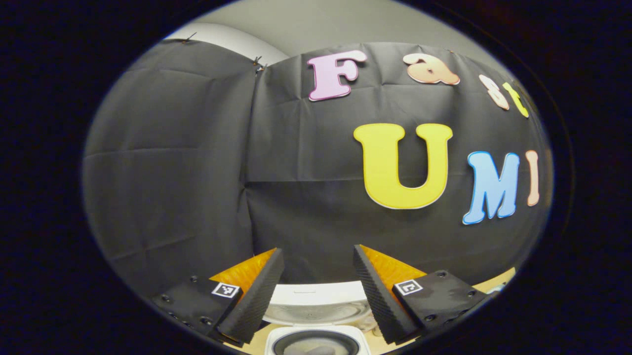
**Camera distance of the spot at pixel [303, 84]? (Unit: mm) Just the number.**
650

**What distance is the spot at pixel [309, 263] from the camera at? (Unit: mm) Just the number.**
605

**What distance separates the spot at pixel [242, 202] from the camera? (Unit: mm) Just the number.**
689

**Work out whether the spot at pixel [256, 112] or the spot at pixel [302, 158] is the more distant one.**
spot at pixel [256, 112]

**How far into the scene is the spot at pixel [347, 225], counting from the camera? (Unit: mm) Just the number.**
559

